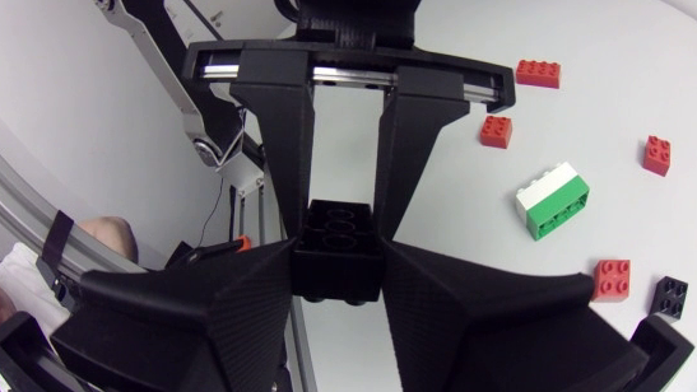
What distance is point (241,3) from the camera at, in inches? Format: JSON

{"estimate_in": 81.8}

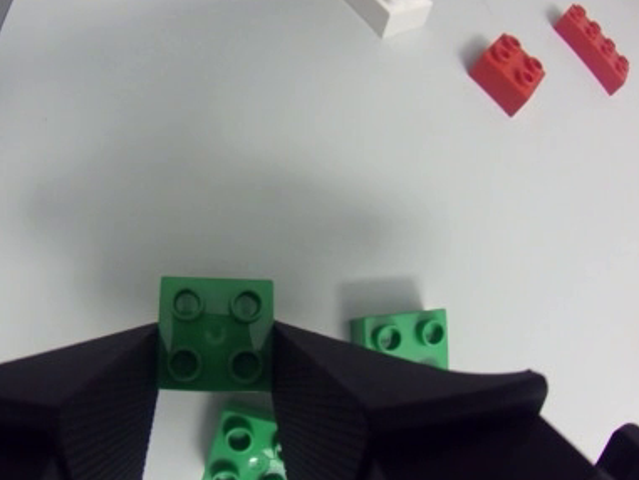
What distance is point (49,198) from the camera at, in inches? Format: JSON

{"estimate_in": 5.3}

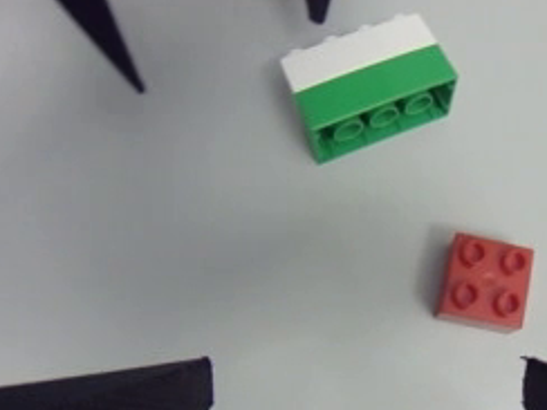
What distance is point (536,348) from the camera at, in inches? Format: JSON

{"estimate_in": 7.0}

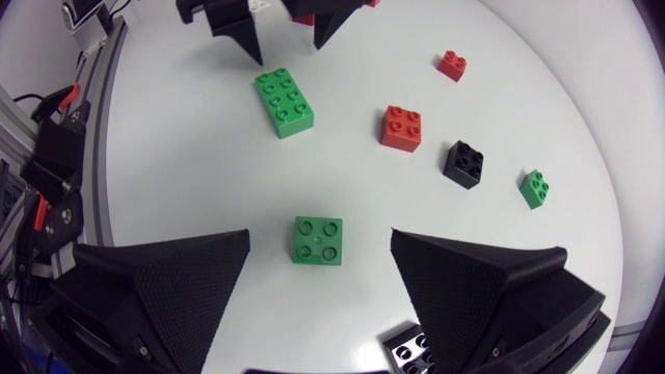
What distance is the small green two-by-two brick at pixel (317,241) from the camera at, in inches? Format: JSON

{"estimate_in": 5.8}

